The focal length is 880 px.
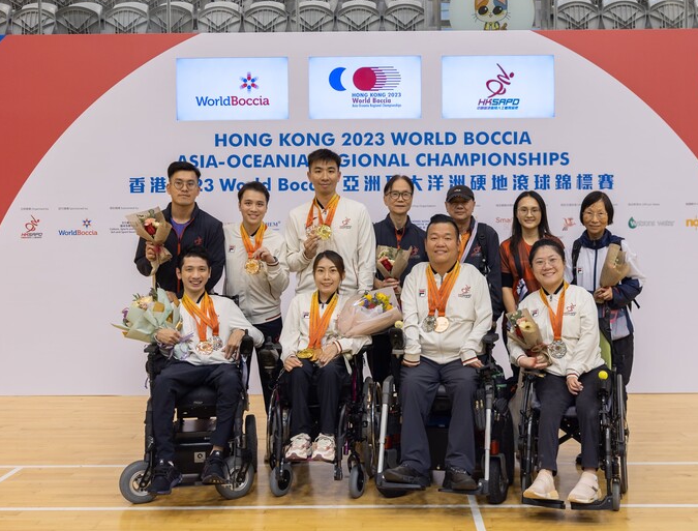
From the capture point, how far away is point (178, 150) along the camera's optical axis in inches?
274

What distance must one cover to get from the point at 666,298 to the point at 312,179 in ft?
11.8

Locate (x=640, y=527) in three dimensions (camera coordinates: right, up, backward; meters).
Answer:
(1.21, -1.09, -3.63)

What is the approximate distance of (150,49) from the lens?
22.8ft

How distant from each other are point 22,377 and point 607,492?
4870 mm

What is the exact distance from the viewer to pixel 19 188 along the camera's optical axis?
274 inches

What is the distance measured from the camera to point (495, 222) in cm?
686

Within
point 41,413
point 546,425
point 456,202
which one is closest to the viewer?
point 546,425

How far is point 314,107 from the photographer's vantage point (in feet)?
22.7

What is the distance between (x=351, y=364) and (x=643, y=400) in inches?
131

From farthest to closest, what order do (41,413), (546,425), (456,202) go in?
(41,413), (456,202), (546,425)

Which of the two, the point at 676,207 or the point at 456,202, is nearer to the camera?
the point at 456,202

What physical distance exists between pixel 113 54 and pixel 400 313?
3.89 metres

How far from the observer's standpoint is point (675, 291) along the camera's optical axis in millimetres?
6831

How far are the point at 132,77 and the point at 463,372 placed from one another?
164 inches

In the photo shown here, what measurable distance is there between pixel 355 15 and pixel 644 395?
3.87 meters

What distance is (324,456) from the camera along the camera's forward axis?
395 centimetres

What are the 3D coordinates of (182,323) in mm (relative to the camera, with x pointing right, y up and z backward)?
(-799, -278, -4237)

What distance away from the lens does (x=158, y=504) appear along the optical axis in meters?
4.07

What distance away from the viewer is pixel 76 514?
12.8 ft

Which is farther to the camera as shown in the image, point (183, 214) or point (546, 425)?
point (183, 214)

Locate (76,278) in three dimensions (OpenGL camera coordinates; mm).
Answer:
(-2151, -106, -6975)

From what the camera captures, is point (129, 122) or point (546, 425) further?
point (129, 122)
